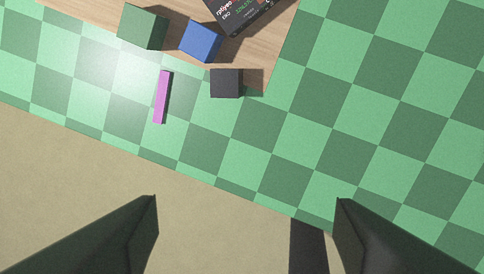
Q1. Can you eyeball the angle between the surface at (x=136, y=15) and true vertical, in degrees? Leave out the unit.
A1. 90

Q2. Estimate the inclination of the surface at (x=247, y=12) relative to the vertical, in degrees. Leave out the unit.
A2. 90

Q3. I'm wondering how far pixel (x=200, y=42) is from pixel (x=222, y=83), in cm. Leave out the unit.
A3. 4.5

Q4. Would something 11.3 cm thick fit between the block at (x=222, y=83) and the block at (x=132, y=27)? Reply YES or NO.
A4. NO

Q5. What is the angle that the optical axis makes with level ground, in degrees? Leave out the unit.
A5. 73

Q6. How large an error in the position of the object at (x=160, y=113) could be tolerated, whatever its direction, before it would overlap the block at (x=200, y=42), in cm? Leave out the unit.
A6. 3.1

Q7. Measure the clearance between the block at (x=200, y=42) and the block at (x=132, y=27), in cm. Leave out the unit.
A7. 2.8

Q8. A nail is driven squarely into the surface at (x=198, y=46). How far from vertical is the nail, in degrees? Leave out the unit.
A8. 0

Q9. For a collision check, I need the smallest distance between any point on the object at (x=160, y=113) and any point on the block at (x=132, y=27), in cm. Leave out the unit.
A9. 2.0

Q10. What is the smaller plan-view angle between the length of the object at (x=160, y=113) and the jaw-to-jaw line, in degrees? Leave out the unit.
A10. 77

